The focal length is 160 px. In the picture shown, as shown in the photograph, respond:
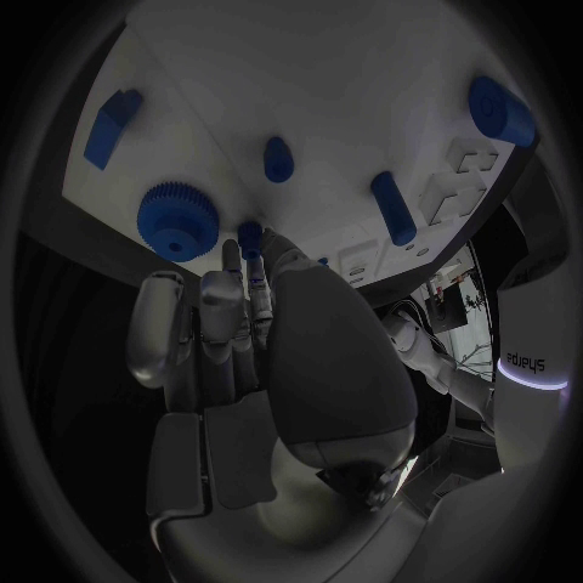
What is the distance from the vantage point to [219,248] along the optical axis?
14.2cm

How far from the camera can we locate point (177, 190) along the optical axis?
78 millimetres

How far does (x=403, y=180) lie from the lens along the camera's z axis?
8.9 centimetres

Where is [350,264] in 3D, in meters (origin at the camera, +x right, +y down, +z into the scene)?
(0.082, -0.029, 0.206)

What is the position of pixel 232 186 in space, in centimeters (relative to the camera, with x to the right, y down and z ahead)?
(-3.6, -5.4, 9.3)

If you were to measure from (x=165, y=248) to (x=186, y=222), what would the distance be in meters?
0.026

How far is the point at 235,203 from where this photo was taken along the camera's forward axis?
0.345 ft

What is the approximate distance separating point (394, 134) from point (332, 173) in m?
0.041

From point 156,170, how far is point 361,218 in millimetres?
146

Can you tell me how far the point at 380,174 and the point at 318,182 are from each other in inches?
1.63

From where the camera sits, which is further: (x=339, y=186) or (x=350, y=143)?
(x=339, y=186)

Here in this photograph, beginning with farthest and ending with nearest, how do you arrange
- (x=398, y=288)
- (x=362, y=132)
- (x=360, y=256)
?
(x=398, y=288) > (x=360, y=256) > (x=362, y=132)

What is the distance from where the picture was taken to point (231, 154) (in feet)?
0.206

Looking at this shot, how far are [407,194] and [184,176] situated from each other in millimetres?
178

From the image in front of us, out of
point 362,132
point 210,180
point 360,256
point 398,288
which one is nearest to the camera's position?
point 362,132

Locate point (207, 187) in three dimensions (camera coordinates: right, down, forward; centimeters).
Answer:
(-5.2, -5.3, 8.8)

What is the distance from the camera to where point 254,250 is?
0.454ft

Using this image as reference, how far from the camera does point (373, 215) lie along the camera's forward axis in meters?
0.116

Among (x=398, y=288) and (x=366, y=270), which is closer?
(x=366, y=270)

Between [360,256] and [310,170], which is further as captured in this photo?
[360,256]

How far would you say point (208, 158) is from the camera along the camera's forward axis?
73mm

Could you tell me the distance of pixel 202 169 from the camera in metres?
0.077

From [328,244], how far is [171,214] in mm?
148
